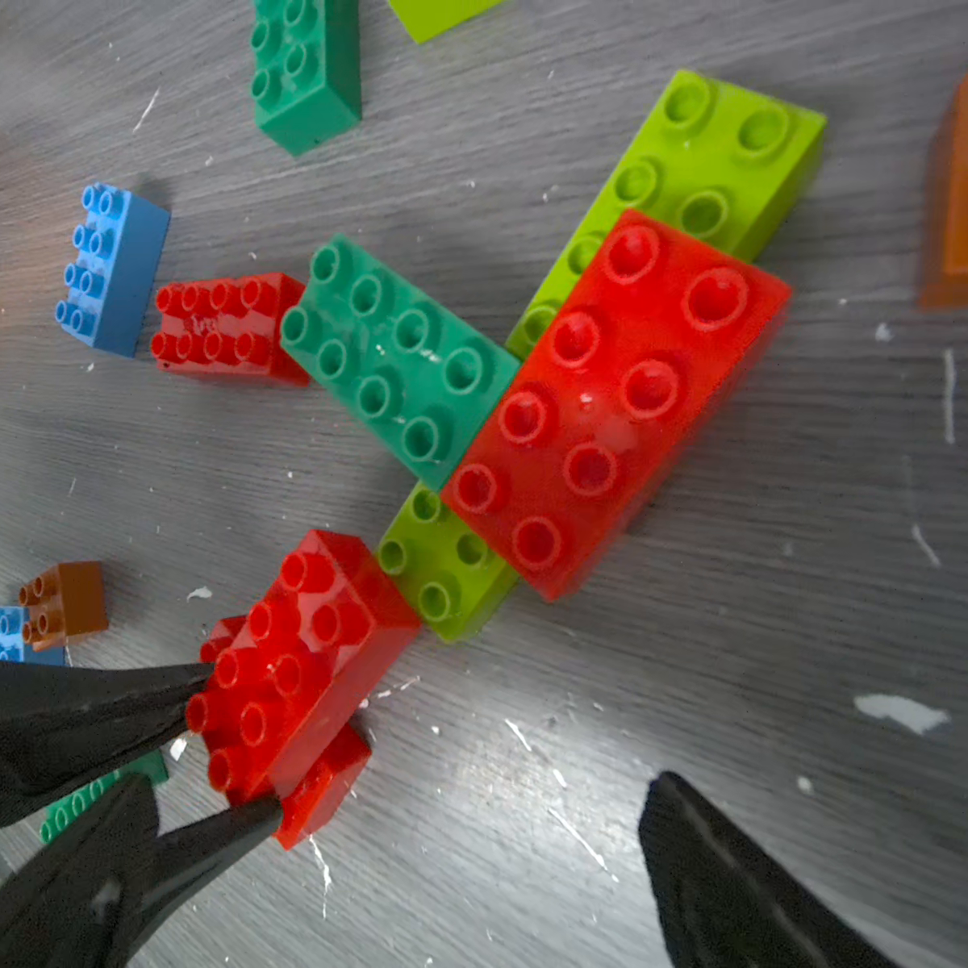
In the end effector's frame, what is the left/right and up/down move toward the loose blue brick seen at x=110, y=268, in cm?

13.2cm to the left, 6.2cm up

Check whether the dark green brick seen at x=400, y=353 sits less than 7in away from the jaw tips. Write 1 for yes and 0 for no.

1

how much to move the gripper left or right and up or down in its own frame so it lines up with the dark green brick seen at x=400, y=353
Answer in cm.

0.3cm to the left, 5.7cm up

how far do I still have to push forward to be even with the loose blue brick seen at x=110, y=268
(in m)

About 0.187m

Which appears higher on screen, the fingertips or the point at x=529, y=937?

The fingertips

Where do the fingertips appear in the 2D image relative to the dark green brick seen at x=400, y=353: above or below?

Below

